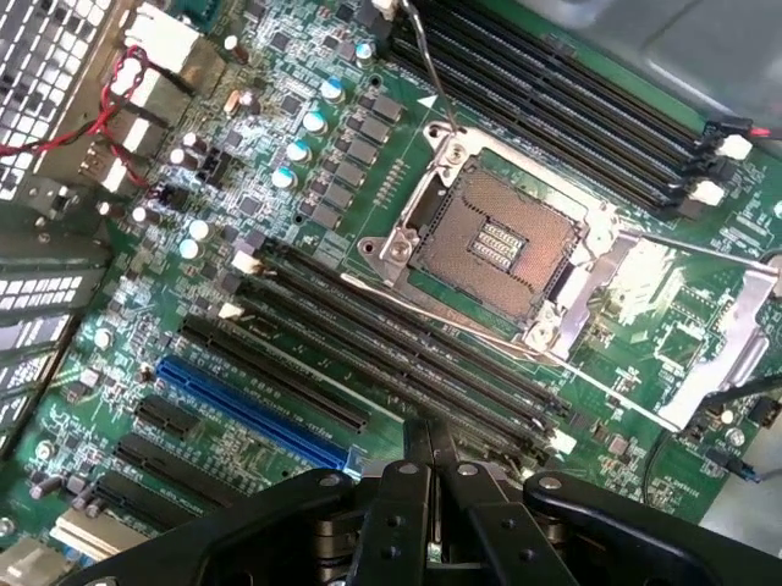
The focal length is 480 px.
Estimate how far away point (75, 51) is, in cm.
16.1
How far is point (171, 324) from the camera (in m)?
0.212
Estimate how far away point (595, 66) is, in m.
0.198
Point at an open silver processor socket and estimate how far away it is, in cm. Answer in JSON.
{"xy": [495, 238], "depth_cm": 20.6}
